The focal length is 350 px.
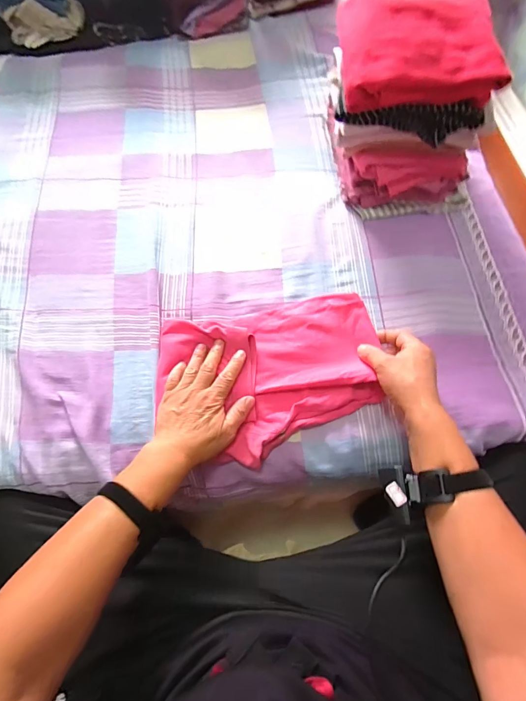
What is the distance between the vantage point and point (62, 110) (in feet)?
2.59

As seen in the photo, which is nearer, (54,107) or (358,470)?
(358,470)

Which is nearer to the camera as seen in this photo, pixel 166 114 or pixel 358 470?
pixel 358 470

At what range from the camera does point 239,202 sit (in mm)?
669

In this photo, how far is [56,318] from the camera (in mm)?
588

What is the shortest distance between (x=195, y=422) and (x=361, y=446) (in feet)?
0.78

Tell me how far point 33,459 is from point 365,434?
485 millimetres

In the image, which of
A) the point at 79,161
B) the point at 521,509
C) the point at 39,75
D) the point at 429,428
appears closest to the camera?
the point at 429,428

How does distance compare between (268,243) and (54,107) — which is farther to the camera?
(54,107)

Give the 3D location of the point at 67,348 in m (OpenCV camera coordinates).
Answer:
(-0.315, -0.001, 0.562)

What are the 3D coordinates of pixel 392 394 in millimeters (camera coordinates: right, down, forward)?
(166, 58, 449)

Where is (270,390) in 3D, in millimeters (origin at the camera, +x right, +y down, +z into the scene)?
(11, 62, 523)

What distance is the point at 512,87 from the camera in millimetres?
1261

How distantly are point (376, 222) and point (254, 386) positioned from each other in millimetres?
375

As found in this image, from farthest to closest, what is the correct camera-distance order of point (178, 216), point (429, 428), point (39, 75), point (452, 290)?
point (39, 75), point (178, 216), point (452, 290), point (429, 428)

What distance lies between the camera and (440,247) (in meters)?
0.62

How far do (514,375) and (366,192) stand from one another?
14.91 inches

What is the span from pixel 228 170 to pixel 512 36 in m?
1.25

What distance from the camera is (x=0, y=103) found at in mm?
799

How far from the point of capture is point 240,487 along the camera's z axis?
520 mm

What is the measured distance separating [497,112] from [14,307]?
63.36 inches

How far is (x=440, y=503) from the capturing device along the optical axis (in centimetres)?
37.7

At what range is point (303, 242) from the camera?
61.6 cm
